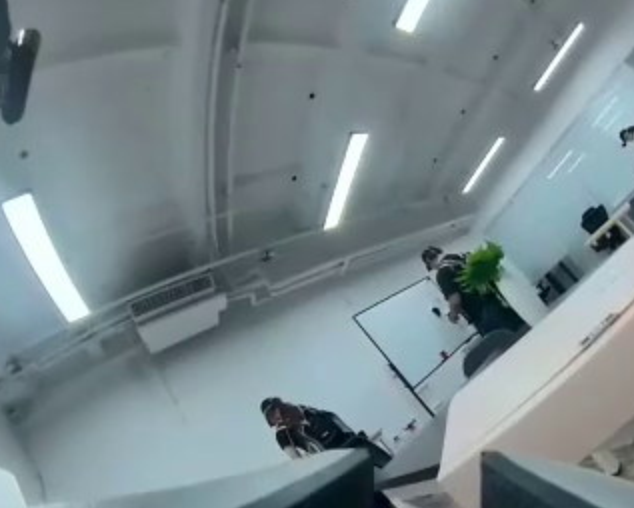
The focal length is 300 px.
Question: Range to the folder at (603, 323)? Report lengths in metres. Number only.
Answer: 0.16

Question: Range to point (177, 193)? Report lengths in metres. Number only.
Answer: 3.15

Question: Range to point (281, 119)? Report lengths in metres. Number only.
Answer: 3.32

